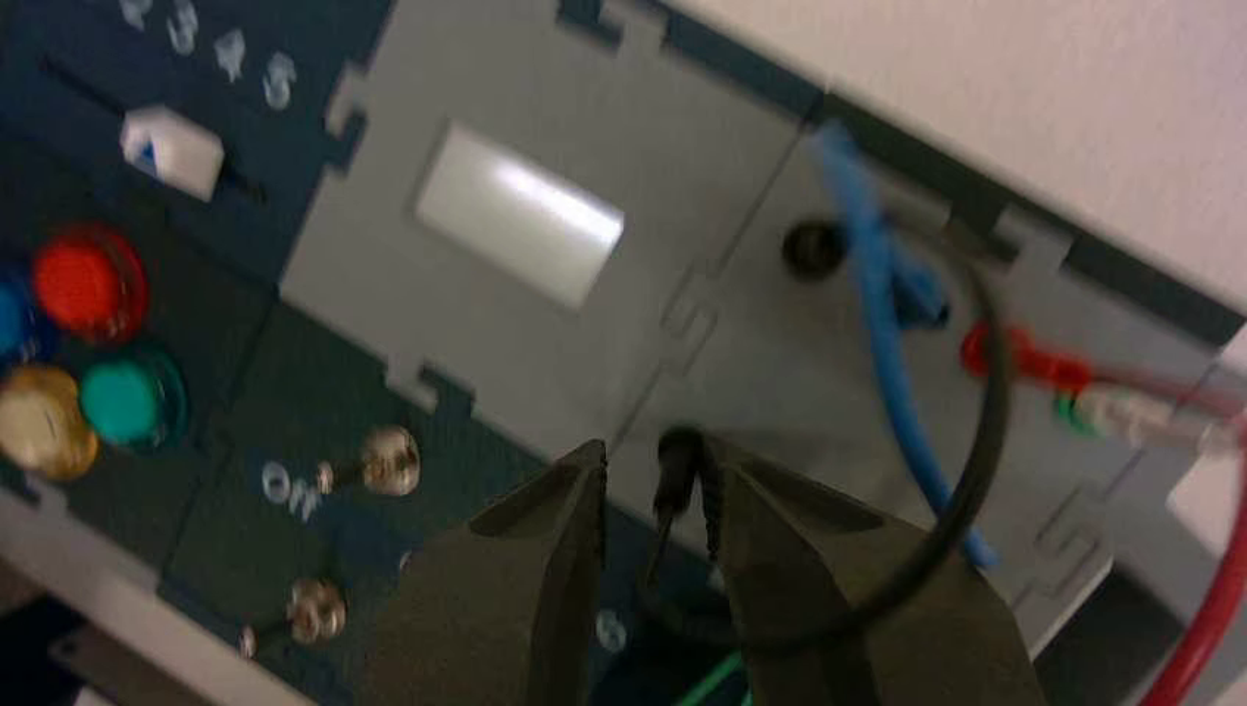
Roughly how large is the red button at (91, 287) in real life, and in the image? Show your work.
Real size ≈ 2.8 cm
Opposite edges: (55, 321), (133, 249)
Apparent size = √((133 − 55)² + (321 − 249)²) = 106 px
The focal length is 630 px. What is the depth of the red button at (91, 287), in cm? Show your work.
Depth = focal length × real size ÷ apparent size = 630 × 2.8 ÷ 106 = 16.6 cm
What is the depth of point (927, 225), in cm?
13.4
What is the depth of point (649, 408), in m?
0.152
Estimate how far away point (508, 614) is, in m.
0.070
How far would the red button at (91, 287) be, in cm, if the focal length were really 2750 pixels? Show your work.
Depth = focal length × real size ÷ apparent size = 2750 × 2.8 ÷ 106 = 72.6 cm
